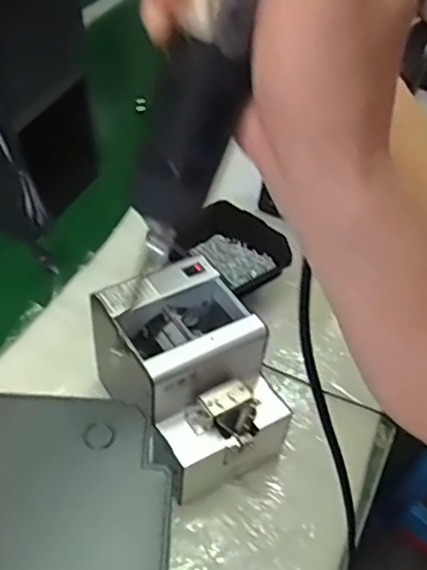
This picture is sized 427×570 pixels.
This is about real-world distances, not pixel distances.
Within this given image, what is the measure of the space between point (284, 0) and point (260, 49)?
1.7cm

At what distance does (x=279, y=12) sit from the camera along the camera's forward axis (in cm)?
18.2

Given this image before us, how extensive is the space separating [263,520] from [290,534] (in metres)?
0.029

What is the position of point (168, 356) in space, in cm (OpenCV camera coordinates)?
(-4.0, 6.6, 53.4)

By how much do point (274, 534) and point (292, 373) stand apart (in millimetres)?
208

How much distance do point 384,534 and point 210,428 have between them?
88.2cm

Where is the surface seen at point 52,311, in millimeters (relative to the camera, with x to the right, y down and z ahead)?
(-200, 35, 748)

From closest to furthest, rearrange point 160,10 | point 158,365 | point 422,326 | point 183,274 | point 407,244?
point 160,10 < point 407,244 < point 422,326 < point 158,365 < point 183,274

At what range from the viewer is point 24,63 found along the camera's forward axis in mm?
749

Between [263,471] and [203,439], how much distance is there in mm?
101

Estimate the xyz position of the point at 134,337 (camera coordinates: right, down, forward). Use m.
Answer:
(-0.079, 0.055, 0.605)

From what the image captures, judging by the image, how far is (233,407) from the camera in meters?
0.548

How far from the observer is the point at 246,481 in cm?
60.9

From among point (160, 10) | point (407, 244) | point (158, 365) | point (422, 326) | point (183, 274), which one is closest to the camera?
point (160, 10)

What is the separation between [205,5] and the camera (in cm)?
19.8

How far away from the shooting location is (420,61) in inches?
44.35

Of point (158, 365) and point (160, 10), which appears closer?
point (160, 10)

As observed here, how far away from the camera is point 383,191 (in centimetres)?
23.4

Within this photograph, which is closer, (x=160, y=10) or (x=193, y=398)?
(x=160, y=10)

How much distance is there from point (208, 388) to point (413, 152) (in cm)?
32.8

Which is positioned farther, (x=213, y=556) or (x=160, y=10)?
(x=213, y=556)

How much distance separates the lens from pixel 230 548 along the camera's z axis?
54.5cm

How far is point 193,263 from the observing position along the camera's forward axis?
607mm
